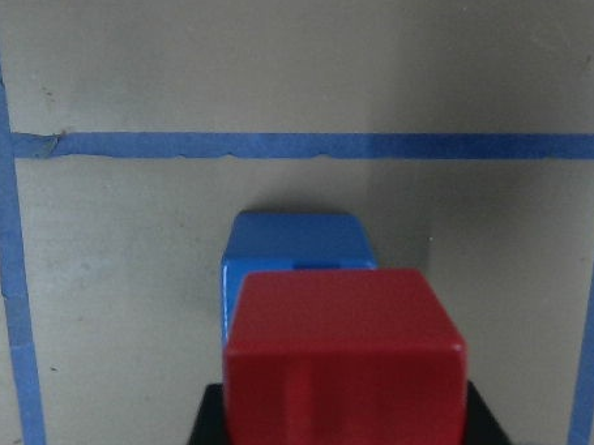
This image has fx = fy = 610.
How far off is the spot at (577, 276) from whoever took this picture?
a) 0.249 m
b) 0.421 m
a

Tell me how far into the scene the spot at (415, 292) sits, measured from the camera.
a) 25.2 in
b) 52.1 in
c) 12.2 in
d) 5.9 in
d

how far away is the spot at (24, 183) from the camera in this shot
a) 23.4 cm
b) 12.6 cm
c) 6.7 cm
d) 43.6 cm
a

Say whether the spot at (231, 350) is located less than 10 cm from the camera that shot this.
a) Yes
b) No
b

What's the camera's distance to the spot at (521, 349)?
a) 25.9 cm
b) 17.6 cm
a

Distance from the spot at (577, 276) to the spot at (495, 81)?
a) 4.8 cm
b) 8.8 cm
b

